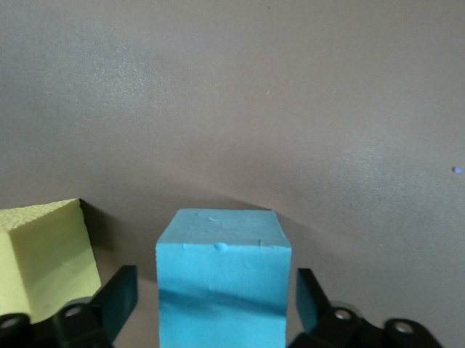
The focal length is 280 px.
1. how much up/down does the arm need to go, in the gripper frame, to face the yellow block at (47, 260) straight on
Viewed through the wrist-mounted camera, the yellow block at (47, 260) is displaced vertically from the gripper's boresight by 0.8 inches up.
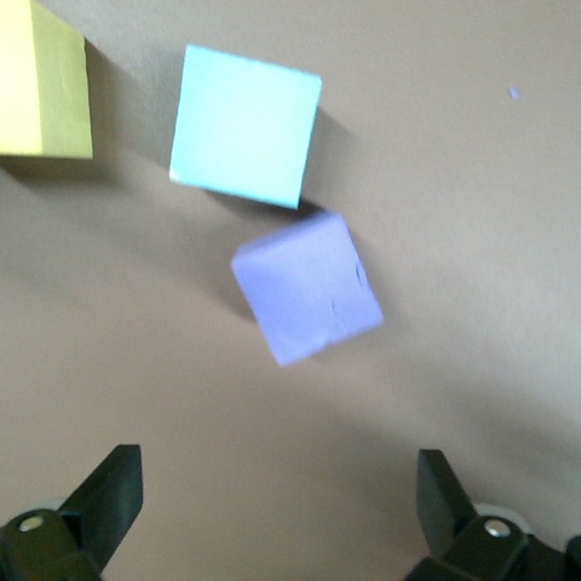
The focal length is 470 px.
2. how much up/down does the arm need to go, in the gripper frame, to face the purple block at (301, 279) straight on
Viewed through the wrist-mounted camera, the purple block at (301, 279) is displaced vertically from the gripper's boresight by 2.5 inches up.
